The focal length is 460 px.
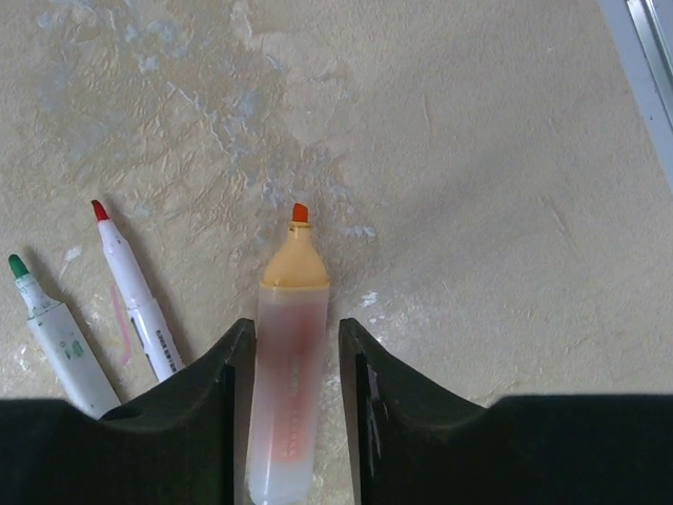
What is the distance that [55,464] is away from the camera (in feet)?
0.114

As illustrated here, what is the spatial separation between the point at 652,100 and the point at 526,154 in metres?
0.056

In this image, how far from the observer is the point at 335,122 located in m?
0.152

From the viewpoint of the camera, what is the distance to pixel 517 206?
17.0 centimetres

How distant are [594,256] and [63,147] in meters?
0.191

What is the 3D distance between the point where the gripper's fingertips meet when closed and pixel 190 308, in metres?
0.038

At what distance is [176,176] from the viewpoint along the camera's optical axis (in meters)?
0.145

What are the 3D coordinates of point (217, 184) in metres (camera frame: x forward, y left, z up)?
(0.148, 0.039, 0.022)

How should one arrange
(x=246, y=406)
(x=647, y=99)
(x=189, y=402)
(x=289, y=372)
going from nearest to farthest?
(x=189, y=402)
(x=246, y=406)
(x=289, y=372)
(x=647, y=99)

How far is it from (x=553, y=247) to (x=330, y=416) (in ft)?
0.341

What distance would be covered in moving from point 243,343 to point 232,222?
0.047 m

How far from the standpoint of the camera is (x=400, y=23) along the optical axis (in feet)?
0.498

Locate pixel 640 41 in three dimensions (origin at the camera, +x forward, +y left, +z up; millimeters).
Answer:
(176, -111, 77)

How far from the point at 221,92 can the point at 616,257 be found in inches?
6.22

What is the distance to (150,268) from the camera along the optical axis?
0.147 metres

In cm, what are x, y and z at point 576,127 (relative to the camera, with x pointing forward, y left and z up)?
(17.0, -8.6, 4.5)

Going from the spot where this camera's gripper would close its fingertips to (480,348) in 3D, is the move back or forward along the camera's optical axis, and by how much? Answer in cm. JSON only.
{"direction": "forward", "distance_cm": 2.9}

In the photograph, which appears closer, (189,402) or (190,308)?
(189,402)

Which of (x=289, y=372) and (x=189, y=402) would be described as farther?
(x=289, y=372)

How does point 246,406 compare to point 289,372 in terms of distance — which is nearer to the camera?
point 246,406

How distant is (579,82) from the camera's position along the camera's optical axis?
0.550ft

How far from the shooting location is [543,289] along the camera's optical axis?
178mm

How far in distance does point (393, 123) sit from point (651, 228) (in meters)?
0.111

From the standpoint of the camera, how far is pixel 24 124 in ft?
0.437

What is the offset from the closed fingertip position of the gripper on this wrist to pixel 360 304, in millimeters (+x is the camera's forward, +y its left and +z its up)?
(17, -21, 10)

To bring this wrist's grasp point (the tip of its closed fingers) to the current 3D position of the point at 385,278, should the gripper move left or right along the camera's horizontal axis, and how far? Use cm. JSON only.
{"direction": "right", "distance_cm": 3.0}

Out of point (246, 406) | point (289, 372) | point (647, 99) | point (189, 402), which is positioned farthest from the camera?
point (647, 99)
